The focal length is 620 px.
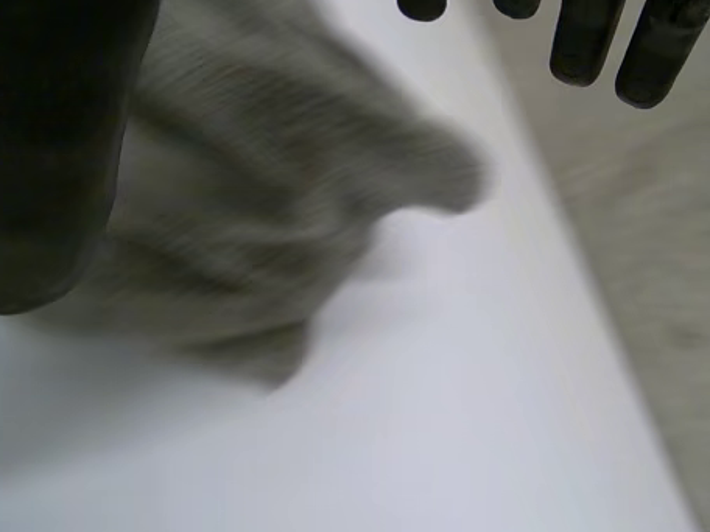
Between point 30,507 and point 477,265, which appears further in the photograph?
point 477,265

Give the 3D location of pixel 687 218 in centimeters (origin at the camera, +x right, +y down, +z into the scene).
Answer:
(33.8, -4.8, 59.8)

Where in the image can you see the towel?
(260,193)

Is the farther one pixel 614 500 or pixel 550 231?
pixel 550 231

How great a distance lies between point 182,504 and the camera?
244mm

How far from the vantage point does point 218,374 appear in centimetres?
27.3

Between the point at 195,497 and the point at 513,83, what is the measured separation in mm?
618

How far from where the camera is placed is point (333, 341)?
1.078ft

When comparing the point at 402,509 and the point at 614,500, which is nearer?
the point at 402,509

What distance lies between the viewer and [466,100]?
2.043ft

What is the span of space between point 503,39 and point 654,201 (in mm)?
269

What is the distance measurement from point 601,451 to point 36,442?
44.1cm

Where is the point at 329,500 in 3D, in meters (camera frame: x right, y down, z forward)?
(-0.011, 0.107, 0.288)

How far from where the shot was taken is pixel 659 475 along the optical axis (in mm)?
587

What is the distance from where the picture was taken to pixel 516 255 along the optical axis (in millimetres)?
546

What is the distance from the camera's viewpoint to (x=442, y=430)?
364 mm

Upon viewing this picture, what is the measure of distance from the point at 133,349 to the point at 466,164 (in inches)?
6.47

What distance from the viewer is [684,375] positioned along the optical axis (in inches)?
23.93
